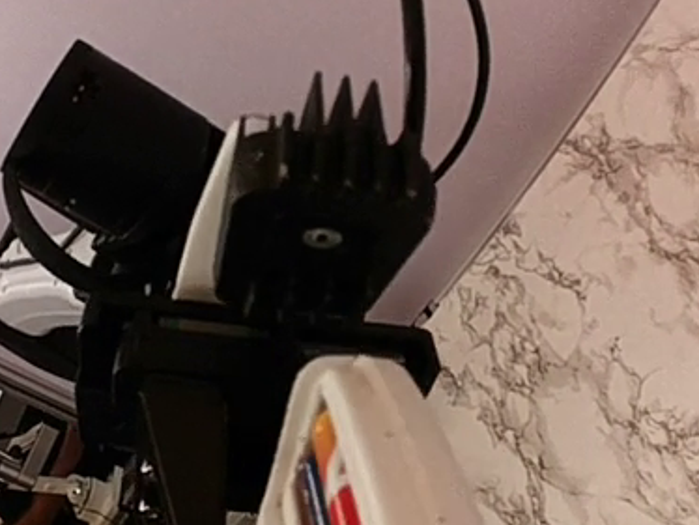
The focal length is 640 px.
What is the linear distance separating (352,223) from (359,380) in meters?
0.04

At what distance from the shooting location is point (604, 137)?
0.65 metres

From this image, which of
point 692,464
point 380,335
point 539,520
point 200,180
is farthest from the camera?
point 539,520

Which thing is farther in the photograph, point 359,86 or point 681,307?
point 359,86

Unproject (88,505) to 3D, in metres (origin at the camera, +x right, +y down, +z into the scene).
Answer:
(-0.590, 0.563, 1.327)

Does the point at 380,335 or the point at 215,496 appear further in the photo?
the point at 380,335

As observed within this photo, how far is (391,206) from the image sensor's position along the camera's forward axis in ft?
0.36

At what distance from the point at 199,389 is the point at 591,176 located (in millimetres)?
586

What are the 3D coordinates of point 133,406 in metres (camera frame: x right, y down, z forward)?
(-0.056, 0.037, 0.158)

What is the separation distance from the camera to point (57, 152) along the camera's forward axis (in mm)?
196

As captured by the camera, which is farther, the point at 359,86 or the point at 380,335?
the point at 359,86

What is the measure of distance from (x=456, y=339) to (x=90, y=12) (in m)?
0.53

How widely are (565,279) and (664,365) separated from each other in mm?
162

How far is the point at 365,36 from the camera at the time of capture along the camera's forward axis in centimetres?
69.3

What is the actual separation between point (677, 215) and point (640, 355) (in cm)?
13.0

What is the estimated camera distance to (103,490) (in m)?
1.37

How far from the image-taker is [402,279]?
81.5cm

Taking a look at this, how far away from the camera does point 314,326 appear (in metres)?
0.17

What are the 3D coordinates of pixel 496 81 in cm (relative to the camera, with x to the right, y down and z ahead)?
(18.0, -21.6, 74.6)

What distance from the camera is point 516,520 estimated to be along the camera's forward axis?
508 millimetres

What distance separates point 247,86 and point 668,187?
44.5cm

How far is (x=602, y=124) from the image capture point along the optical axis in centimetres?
66.3

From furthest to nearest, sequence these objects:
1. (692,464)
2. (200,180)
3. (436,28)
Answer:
1. (436,28)
2. (692,464)
3. (200,180)
